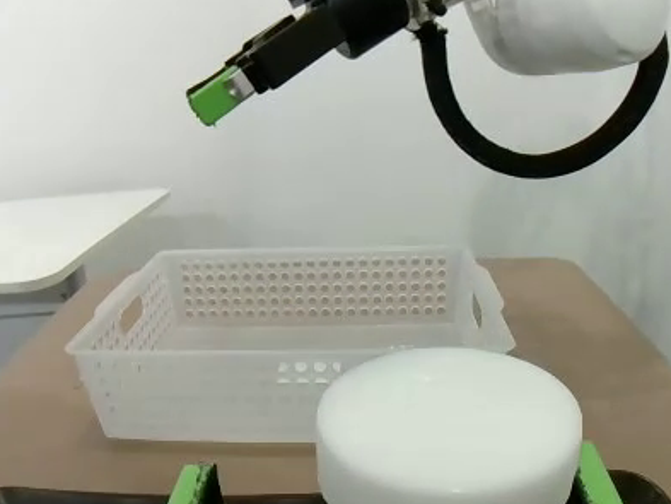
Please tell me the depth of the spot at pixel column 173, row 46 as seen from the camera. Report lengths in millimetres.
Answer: 1259
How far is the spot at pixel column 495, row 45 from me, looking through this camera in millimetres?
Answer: 428
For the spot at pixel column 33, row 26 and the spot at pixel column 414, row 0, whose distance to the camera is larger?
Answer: spot at pixel column 33, row 26
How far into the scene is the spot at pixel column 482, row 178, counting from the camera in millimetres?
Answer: 1299
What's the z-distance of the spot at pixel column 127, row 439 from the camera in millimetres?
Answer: 395
